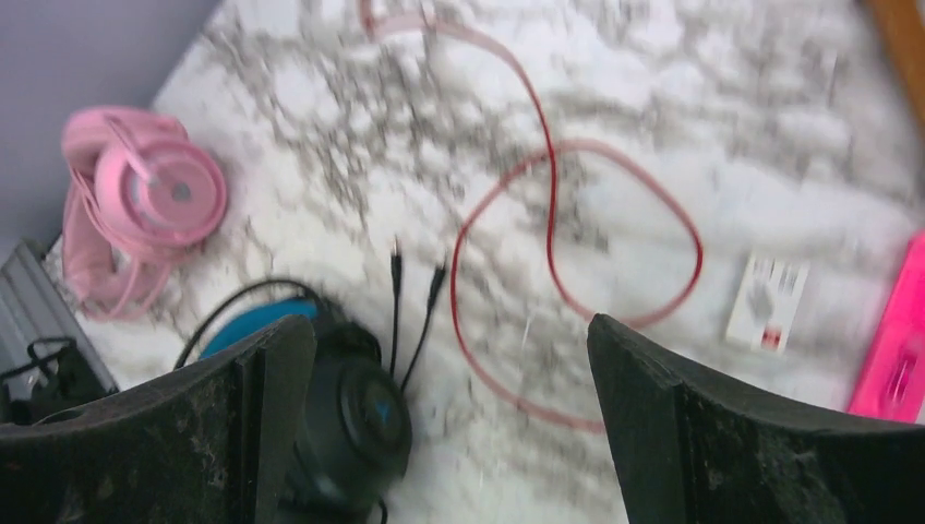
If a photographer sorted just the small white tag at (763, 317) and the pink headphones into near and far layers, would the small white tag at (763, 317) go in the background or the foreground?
the foreground
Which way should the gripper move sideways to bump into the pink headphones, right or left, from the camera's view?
left
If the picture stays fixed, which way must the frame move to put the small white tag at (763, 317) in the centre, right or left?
right
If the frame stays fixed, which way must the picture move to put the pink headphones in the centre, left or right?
right
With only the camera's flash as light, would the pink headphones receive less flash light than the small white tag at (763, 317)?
yes
